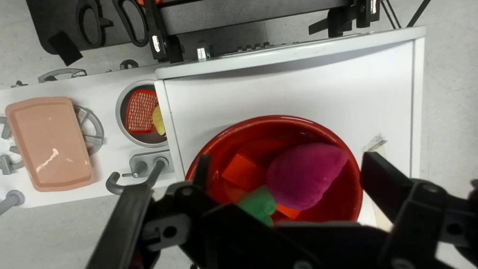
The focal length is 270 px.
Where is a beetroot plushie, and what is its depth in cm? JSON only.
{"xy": [304, 170], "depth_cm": 22.6}
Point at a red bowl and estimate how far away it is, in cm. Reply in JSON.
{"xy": [264, 135], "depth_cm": 27.0}
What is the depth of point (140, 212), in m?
0.095
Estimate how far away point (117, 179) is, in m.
0.593
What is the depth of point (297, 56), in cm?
21.1
